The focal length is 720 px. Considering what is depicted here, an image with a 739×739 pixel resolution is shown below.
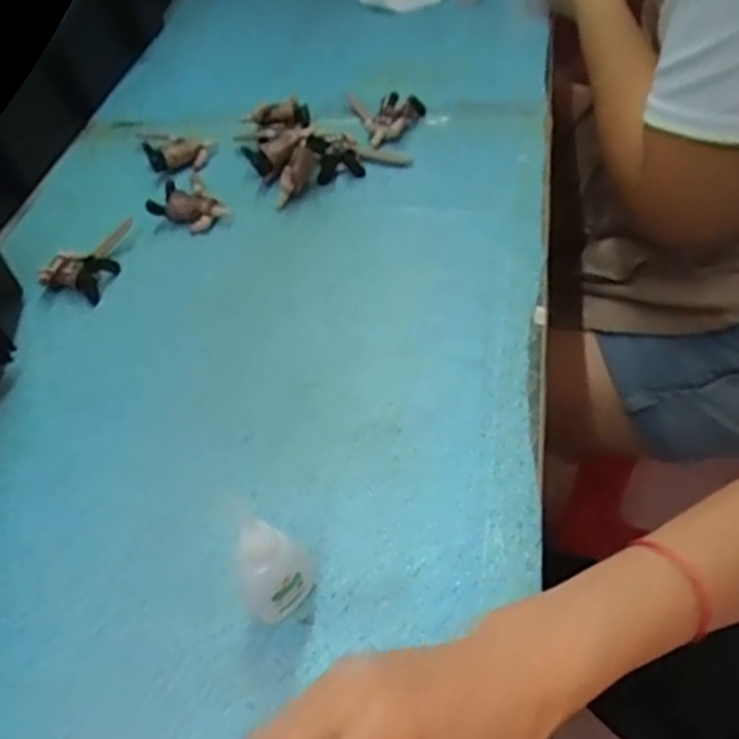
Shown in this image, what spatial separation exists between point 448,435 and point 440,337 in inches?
3.16

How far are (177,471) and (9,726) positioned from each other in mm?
143

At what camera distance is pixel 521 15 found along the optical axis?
2.230 ft

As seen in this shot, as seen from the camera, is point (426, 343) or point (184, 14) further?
point (184, 14)

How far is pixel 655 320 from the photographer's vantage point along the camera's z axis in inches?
26.15

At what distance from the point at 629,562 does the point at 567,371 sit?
477 mm

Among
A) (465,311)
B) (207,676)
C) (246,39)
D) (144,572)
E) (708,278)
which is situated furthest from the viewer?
(246,39)

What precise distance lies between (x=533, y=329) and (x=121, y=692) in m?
0.30

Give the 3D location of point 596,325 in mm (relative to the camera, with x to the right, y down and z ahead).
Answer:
(220, -42, 695)

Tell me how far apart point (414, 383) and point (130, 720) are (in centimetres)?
23.1

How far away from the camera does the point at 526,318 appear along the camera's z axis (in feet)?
1.51

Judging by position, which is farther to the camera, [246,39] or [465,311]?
[246,39]

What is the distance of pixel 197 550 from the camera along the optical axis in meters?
0.38

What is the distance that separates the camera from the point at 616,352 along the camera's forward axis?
2.260ft

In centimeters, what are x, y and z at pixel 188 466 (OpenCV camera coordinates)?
(-10.3, 5.6, 41.0)

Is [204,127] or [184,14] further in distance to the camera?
[184,14]

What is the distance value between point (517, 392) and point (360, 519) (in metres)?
0.12

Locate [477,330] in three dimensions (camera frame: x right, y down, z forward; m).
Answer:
(0.069, -0.025, 0.459)

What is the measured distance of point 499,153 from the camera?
568 millimetres

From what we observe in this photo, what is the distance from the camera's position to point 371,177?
0.57m

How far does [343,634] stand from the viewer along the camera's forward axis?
1.117 feet

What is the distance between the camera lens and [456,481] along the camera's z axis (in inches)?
15.35

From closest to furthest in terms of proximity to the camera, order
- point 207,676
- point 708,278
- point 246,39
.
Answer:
point 207,676, point 708,278, point 246,39
